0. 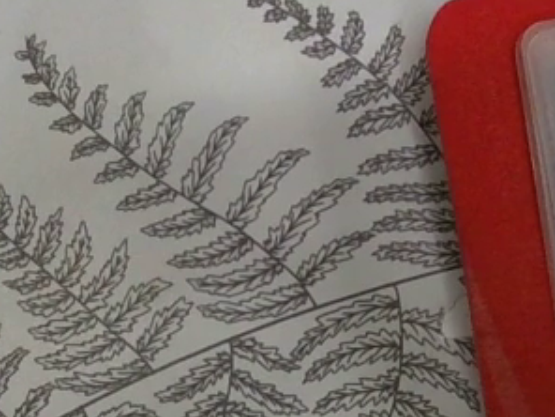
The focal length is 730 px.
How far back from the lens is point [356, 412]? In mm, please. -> Approx. 102 millimeters
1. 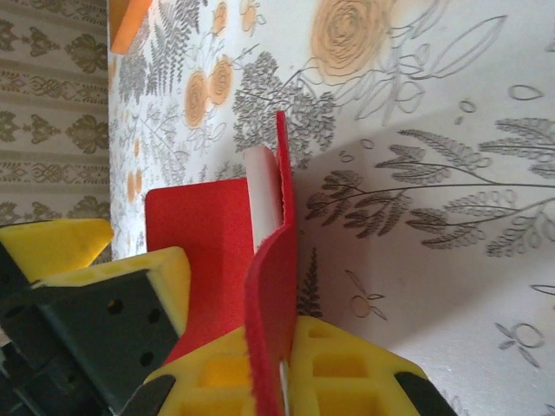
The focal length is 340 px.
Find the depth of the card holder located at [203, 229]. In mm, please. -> Approx. 175 millimeters
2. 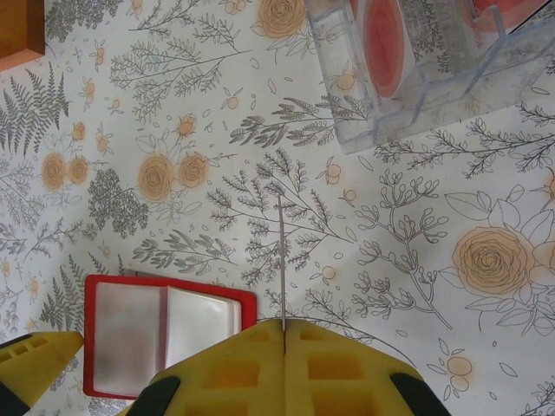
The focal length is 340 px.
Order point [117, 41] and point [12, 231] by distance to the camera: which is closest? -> Point [117, 41]
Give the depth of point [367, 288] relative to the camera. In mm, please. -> Approx. 221 millimeters
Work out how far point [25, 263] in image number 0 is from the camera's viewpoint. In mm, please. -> Approx. 104 millimeters
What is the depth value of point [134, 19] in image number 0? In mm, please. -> Approx. 106 millimeters
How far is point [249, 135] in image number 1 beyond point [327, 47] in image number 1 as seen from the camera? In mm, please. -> Approx. 49 millimeters
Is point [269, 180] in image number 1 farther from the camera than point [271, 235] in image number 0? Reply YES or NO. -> YES
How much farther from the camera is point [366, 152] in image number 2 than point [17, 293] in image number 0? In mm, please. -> 118 millimeters
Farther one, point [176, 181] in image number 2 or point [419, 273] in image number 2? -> Point [176, 181] in image number 2
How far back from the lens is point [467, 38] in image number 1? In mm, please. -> Approx. 90 millimeters
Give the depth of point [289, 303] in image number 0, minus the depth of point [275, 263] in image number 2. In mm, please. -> -146 millimeters
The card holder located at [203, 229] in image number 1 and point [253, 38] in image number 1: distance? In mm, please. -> Approx. 104 millimeters
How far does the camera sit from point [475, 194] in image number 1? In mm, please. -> Approx. 89 millimeters
